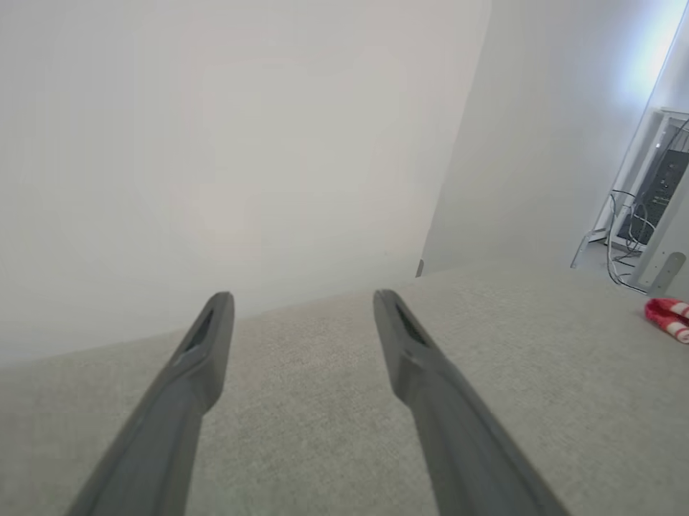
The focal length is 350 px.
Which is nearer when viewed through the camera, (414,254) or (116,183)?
(116,183)

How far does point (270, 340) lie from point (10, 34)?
30.7 cm

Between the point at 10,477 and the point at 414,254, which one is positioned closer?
the point at 10,477

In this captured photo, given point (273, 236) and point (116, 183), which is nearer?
point (116, 183)

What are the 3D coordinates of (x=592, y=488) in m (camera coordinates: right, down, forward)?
(0.129, 0.121, 0.196)

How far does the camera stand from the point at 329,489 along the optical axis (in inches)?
6.67

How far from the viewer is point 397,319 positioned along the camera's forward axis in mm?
91

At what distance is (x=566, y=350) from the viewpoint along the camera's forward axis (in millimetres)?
318

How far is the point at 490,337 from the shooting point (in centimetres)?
32.0

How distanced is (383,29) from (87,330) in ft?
1.668

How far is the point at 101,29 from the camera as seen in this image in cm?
26.3

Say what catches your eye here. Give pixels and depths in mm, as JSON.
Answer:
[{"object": "pale wall", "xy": [135, 142], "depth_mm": 320}]

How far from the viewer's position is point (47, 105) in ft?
0.864

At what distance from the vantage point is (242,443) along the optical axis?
18.3cm

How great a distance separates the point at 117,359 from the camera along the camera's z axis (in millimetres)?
226

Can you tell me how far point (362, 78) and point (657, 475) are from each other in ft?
1.516

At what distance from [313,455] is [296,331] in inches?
4.44

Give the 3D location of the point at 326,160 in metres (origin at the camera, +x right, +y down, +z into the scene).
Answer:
(-0.026, -0.134, 0.477)
